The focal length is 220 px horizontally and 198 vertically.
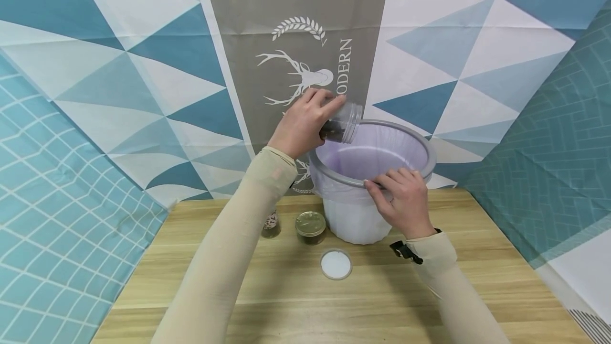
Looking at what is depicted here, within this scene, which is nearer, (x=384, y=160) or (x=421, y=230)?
(x=421, y=230)

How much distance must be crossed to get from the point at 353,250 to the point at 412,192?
32.0cm

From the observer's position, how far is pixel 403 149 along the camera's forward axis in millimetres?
543

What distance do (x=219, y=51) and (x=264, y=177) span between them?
296 mm

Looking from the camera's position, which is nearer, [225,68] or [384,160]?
[225,68]

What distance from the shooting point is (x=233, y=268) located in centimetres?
28.3

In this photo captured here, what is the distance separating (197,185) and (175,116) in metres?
0.272

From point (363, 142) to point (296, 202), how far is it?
1.007 feet

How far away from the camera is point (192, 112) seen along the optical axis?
0.515m

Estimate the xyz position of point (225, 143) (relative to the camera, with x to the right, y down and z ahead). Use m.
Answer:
(-0.222, -0.081, 0.575)

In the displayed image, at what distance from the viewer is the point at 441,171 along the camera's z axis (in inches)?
30.25

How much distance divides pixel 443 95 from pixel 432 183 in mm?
351

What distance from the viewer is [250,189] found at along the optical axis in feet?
1.023

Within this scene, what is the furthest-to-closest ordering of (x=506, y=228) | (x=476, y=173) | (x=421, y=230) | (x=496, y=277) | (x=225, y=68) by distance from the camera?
(x=476, y=173) > (x=506, y=228) > (x=496, y=277) > (x=225, y=68) > (x=421, y=230)

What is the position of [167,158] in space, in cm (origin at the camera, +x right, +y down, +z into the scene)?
(-39.1, -3.9, 60.7)

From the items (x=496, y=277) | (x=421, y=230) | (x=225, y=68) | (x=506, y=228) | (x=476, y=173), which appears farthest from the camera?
(x=476, y=173)

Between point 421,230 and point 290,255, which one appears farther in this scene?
point 290,255

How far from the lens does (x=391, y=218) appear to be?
363 mm

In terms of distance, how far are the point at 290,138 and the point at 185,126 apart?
0.344 m

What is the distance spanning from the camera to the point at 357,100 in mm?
537

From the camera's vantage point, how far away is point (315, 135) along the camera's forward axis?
14.39 inches

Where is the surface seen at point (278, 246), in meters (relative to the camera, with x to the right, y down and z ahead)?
(-0.087, 0.226, 0.602)

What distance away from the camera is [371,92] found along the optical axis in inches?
20.76
